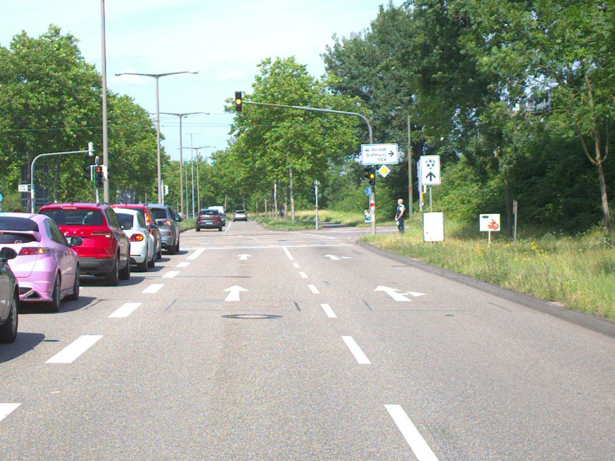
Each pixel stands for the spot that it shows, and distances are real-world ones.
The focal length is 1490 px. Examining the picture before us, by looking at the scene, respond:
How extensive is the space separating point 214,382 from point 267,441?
3.32 metres

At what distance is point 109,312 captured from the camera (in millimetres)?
20905

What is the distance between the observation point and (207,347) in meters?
16.1

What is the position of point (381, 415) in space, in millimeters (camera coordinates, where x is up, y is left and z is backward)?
(-1350, -539, -10932)

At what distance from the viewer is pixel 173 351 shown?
15.5 m

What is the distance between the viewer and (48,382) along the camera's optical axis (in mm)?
12751

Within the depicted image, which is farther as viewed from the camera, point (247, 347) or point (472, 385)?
point (247, 347)

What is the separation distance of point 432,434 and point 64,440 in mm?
2472

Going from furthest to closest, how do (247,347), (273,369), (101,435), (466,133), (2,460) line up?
1. (466,133)
2. (247,347)
3. (273,369)
4. (101,435)
5. (2,460)

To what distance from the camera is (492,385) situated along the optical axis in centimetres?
1279

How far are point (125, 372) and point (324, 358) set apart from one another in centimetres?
226

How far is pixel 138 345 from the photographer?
53.0 feet

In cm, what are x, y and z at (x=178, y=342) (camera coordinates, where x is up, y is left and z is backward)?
(-124, 144, -1662)

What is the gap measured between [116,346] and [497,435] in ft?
22.0

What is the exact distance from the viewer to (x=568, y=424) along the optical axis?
1062 cm

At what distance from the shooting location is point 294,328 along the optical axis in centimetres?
1861

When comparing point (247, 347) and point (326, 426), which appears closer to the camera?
point (326, 426)

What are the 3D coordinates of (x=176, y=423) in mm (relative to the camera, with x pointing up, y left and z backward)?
(-1350, 923, -10478)

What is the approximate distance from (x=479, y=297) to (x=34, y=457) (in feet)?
55.0

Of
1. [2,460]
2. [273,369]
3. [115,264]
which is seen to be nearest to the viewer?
[2,460]

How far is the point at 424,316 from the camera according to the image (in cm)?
2078

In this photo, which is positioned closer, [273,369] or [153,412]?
[153,412]

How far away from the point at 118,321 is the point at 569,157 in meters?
39.2
